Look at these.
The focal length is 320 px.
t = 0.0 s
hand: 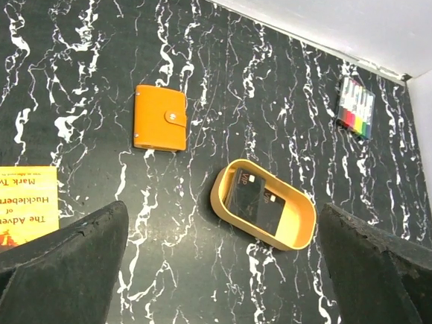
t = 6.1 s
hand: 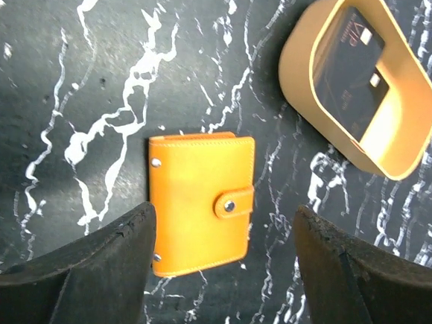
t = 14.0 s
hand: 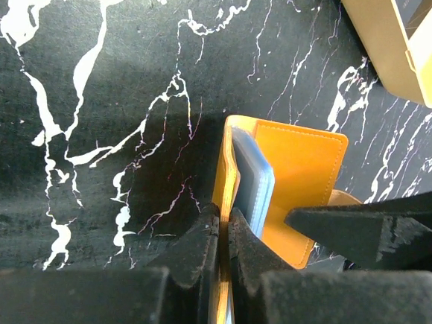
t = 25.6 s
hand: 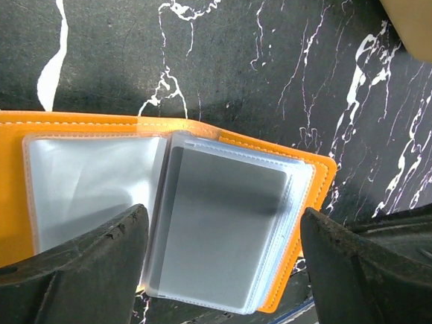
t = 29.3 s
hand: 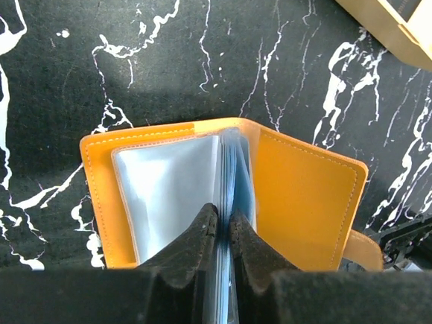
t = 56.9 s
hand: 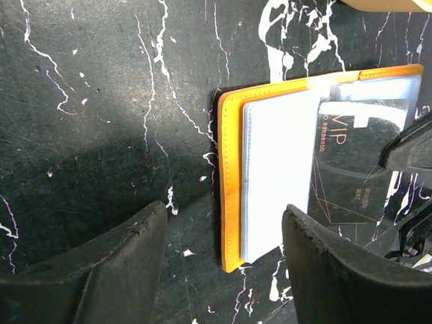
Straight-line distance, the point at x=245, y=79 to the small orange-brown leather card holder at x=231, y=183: 2.0 inches.
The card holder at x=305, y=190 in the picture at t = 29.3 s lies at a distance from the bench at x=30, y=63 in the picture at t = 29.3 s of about 5.4 inches.
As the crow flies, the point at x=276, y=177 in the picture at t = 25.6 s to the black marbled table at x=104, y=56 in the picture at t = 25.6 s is 3.4 inches.
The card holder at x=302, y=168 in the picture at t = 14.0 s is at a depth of 7.8 inches.
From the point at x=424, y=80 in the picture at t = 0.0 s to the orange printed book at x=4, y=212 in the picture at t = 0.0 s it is 41.2 inches.
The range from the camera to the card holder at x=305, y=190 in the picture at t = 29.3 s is 6.5 inches.
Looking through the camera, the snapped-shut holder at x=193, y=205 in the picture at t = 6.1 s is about 9.3 inches away.
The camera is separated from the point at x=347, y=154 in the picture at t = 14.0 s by 12.1 inches.
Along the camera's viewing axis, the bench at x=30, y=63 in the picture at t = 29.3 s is 5.2 inches out.
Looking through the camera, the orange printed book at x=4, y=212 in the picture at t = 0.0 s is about 15.2 inches away.
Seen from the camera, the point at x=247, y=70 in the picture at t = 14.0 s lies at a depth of 7.6 inches.
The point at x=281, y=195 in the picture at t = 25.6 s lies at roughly 5.9 inches from the camera.
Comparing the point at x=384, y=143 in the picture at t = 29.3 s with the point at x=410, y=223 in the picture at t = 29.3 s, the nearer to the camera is the point at x=384, y=143 in the picture at t = 29.3 s.
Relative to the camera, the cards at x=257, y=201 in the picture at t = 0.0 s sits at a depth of 21.0 inches.
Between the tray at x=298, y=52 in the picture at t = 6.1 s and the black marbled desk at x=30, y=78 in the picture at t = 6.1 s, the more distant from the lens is the tray.
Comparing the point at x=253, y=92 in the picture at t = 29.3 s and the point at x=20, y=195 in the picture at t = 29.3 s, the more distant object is the point at x=253, y=92 in the picture at t = 29.3 s.
